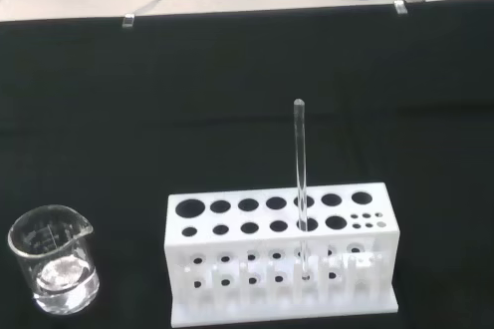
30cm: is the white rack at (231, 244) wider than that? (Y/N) N
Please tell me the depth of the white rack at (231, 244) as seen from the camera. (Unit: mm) 584mm
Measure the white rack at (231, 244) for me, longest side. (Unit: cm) 22.6cm
